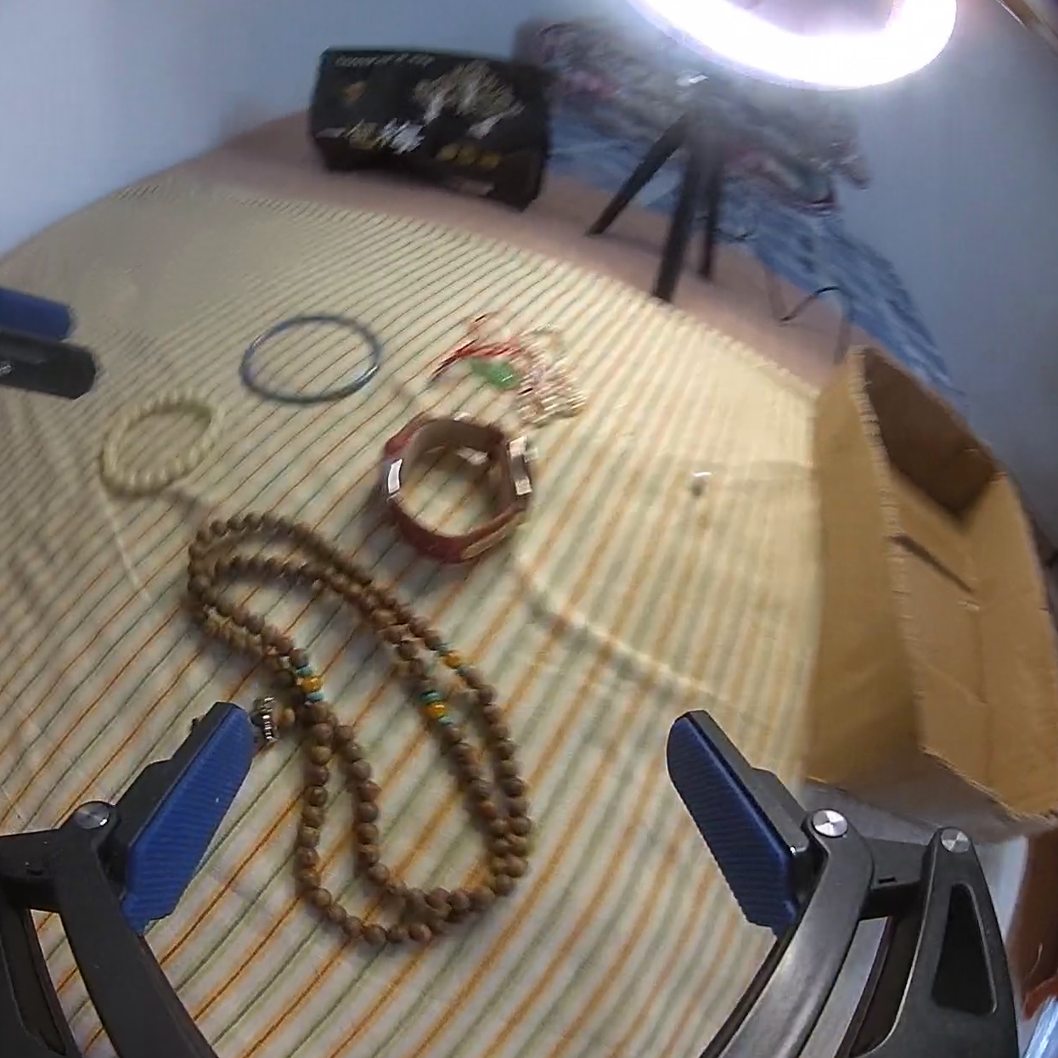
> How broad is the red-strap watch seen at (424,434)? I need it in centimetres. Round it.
5 centimeters.
